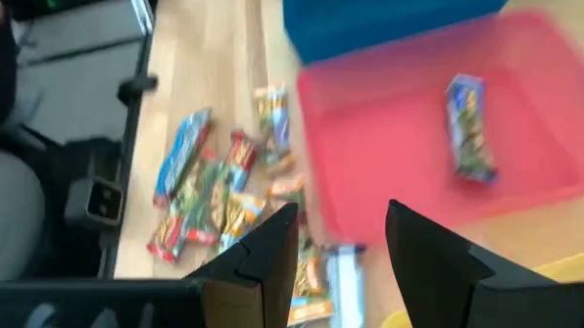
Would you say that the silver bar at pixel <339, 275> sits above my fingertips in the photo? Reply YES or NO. NO
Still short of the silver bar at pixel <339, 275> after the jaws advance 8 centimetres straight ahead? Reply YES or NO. YES
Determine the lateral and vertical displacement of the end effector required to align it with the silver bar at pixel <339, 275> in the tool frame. 1.3 centimetres to the right; 13.4 centimetres down
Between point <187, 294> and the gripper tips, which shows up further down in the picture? point <187, 294>
